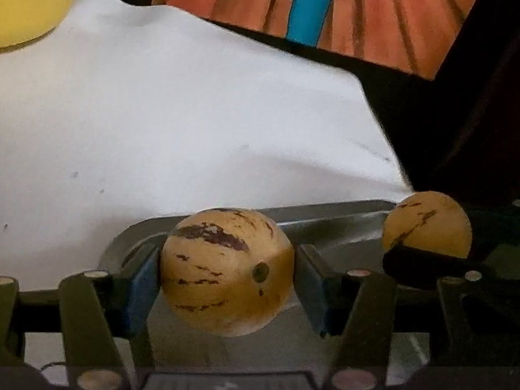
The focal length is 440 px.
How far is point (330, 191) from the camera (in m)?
0.299
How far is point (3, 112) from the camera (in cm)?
27.0
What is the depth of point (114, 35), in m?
0.398
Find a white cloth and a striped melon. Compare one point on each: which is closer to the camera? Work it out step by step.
White cloth: pixel (133, 115), depth ≈ 30.9 cm
Striped melon: pixel (227, 262), depth ≈ 13.4 cm
Comparison: 13.4 < 30.9
Closer to the camera: striped melon
